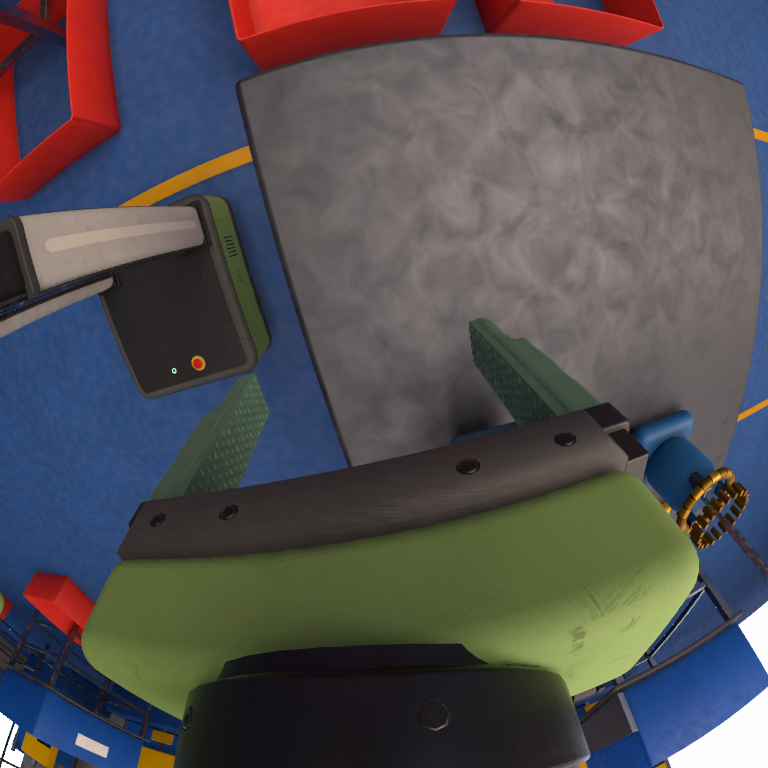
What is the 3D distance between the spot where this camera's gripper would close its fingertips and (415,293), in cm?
31.4

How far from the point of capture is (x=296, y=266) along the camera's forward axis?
45.0 centimetres

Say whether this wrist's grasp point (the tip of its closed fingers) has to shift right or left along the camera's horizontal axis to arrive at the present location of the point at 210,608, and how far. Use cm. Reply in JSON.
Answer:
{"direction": "left", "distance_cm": 1.8}

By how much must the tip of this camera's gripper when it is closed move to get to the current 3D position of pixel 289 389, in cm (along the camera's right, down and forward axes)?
(-35.7, 2.9, 121.6)

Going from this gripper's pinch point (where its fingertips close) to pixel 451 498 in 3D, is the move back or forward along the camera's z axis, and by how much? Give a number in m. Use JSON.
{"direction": "back", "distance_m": 0.124}

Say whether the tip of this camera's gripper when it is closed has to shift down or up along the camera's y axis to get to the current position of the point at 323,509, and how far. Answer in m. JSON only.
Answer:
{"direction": "down", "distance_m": 0.032}

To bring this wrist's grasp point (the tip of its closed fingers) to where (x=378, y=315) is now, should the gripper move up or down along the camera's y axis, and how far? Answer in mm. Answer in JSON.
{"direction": "up", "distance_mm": 83}

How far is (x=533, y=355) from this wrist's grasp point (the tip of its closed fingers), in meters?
0.09

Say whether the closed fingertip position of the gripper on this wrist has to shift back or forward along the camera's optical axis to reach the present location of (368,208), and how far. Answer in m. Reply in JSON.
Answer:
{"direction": "forward", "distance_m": 0.239}

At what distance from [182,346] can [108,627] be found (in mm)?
1144

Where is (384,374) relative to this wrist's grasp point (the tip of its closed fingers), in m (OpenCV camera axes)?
(0.011, -0.005, 0.337)

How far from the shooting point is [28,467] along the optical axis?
1.52 m

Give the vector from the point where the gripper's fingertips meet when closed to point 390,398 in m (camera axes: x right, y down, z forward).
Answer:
(0.019, 0.029, 0.354)

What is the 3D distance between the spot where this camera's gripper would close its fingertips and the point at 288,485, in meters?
0.12

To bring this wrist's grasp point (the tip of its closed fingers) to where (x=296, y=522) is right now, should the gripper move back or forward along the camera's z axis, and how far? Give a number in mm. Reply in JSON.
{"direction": "back", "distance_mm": 121}

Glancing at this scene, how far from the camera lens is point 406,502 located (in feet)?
0.21

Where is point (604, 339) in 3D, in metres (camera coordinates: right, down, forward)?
(0.354, -0.071, 0.517)

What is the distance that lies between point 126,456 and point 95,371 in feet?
1.51

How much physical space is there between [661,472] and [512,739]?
0.72 metres

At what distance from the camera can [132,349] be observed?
39.73 inches
